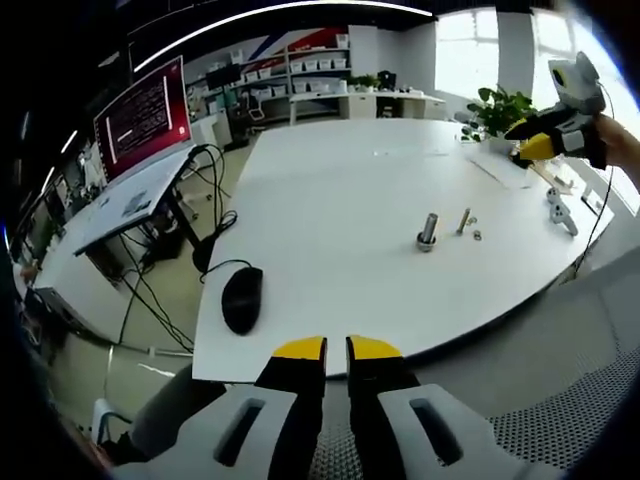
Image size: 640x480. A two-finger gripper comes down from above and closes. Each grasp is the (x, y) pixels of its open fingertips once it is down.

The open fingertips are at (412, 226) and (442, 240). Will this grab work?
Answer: Yes

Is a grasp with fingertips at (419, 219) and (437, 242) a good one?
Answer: Yes

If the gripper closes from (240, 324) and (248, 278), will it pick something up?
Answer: No

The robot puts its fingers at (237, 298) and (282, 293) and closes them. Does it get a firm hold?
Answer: No

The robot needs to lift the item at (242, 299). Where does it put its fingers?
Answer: [[219, 312], [265, 319]]

